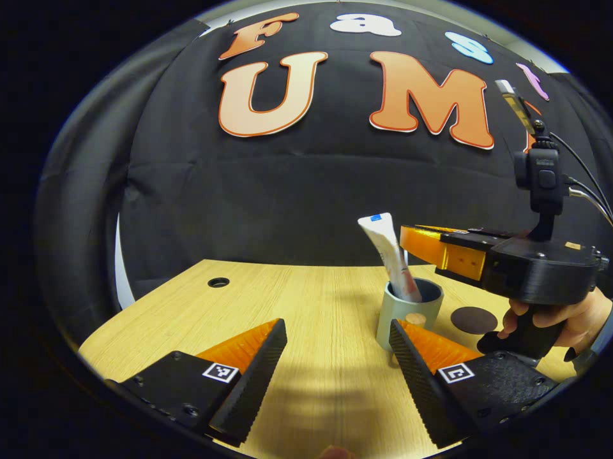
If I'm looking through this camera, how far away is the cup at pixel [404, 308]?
about 20.8 cm

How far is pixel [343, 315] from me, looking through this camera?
about 33.9 cm

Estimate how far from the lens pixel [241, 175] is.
about 52.1 cm

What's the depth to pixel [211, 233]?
about 58.2 cm

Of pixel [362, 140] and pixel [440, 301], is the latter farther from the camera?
no

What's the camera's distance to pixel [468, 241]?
about 11.8 cm

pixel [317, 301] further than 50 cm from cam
no

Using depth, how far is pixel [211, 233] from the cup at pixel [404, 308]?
about 56.2 cm

